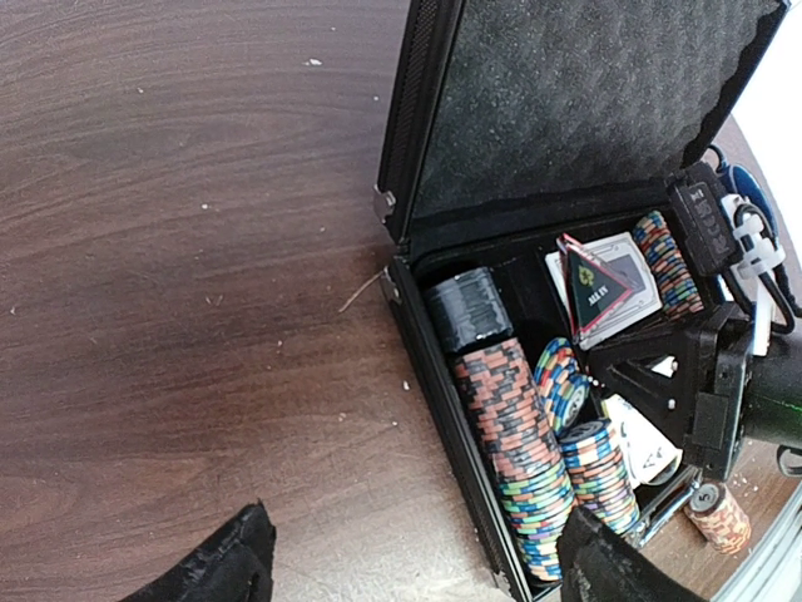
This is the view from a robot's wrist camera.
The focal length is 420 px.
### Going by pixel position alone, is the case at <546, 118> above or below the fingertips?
Above.

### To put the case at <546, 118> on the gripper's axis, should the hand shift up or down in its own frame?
Up.

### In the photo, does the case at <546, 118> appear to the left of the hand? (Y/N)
N.

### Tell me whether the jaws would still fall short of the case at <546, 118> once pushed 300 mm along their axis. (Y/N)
N.

